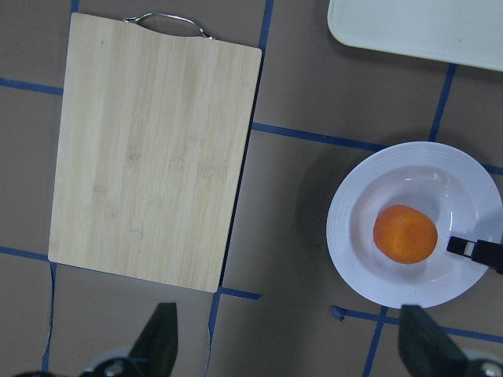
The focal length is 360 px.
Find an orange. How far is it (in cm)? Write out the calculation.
Location: (405, 236)
Endpoints: (375, 224), (434, 246)
Span in the image = √((434 - 375)² + (246 - 224)²) = 63 px
Real span ≈ 7.5 cm
Depth = focal length × real span / span in the image = 360 × 7.5 / 63 = 42.9 cm
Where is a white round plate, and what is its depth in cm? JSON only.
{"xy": [434, 178], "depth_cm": 47.2}
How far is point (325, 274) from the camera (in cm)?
52.1
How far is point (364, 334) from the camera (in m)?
0.536
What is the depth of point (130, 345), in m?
0.548
